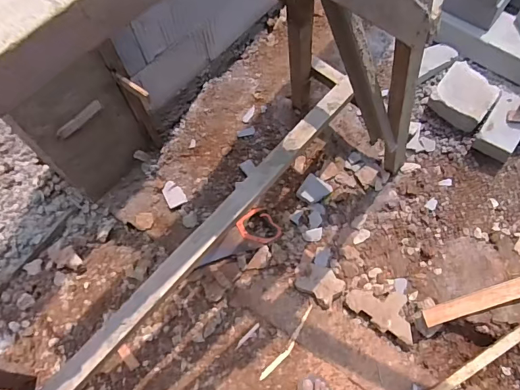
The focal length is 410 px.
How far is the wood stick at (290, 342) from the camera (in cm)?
138.6
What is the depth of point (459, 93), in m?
1.41
